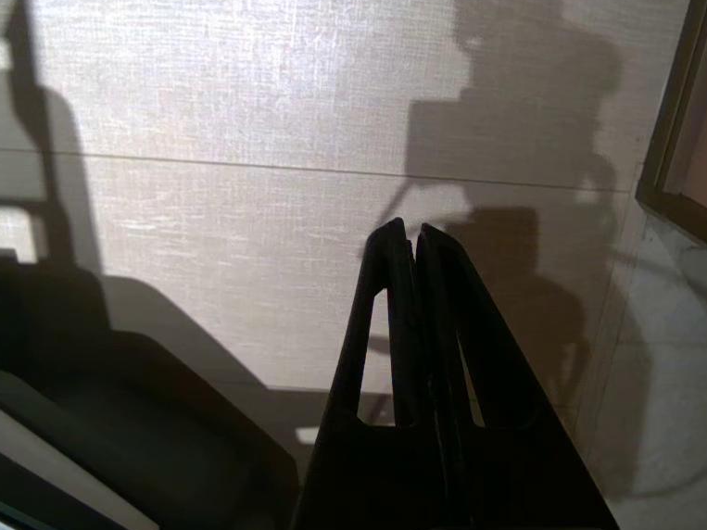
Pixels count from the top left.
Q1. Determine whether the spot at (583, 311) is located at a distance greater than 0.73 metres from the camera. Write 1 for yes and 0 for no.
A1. 0

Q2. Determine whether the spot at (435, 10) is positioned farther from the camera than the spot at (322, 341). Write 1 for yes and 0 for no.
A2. 0

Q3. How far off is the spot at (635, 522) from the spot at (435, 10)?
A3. 0.508 metres.

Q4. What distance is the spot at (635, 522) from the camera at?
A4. 0.577 metres.

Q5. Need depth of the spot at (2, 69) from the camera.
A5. 0.436 metres.

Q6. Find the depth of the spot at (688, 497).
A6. 0.565 metres.

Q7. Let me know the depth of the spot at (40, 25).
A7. 0.423 metres.

